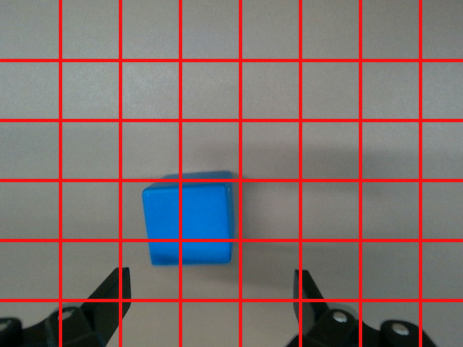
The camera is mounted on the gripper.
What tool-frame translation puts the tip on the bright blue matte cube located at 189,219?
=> left by 14 mm, then up by 34 mm, then forward by 1 mm
